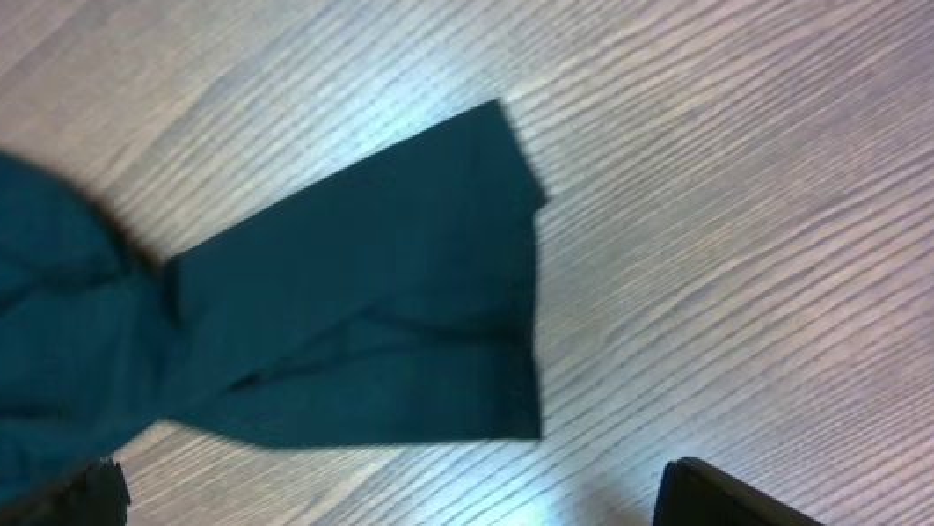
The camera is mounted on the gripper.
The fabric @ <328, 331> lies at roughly 0.39m from the camera.
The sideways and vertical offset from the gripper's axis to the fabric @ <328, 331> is 0.04m left and 0.13m down.
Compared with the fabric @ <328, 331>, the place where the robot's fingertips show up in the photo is lower.
